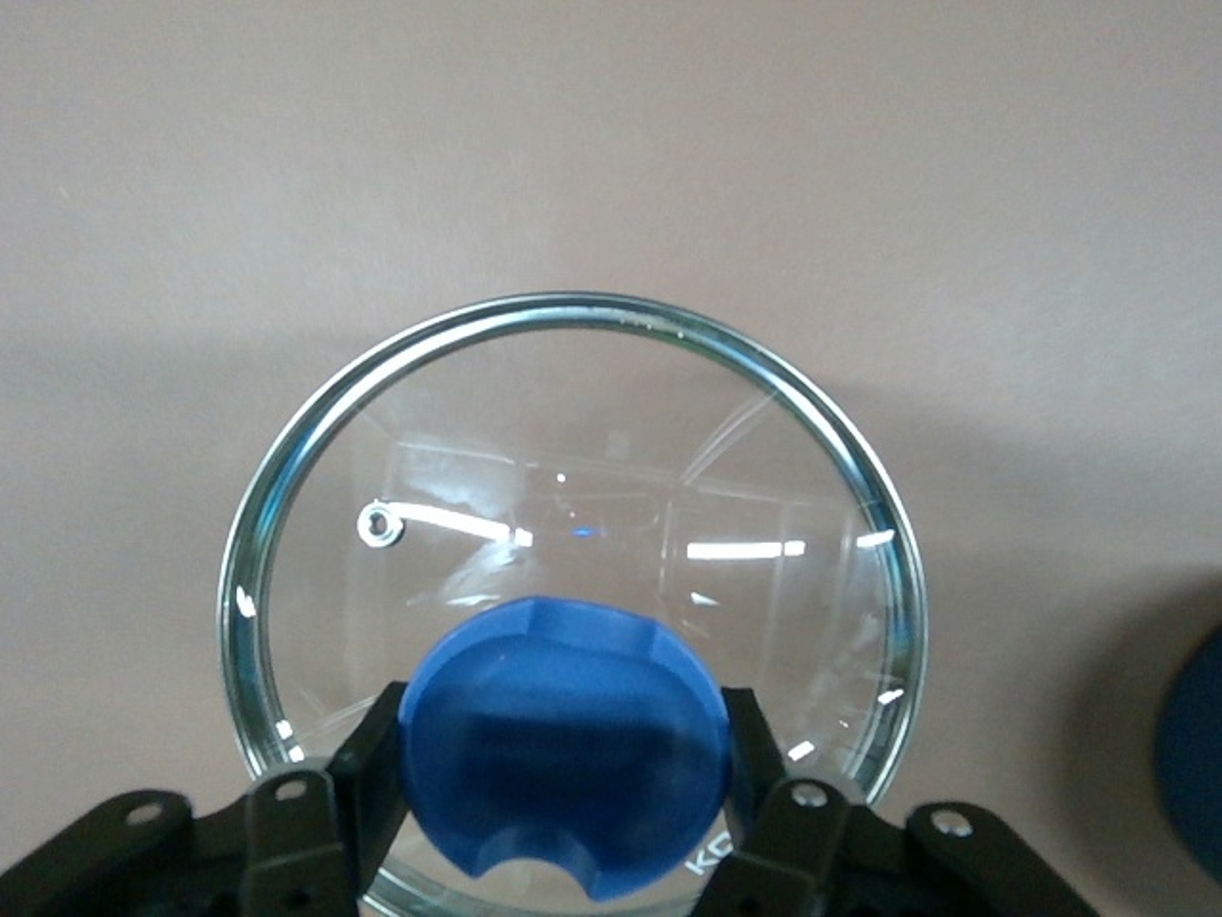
Would the smooth blue knob lead if the smooth blue knob and the lid got reeled in toward the camera together?
yes

Advising a photographer using on-camera flash on two matching objects: which risks being underexposed, the lid or the smooth blue knob?
the lid

